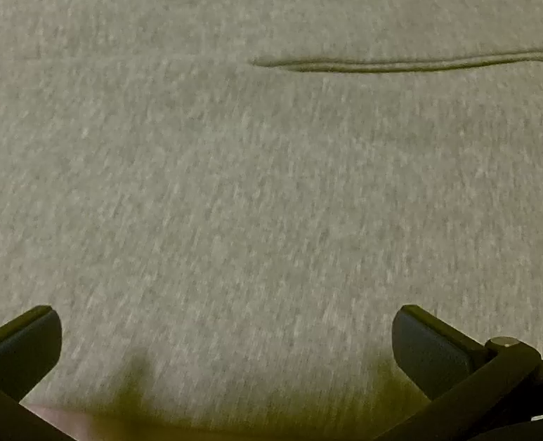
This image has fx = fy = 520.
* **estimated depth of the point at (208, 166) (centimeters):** 27
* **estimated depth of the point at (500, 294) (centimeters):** 24
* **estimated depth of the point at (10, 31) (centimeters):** 31
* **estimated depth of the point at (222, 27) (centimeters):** 32
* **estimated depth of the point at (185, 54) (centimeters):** 31
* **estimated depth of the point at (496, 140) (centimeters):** 28
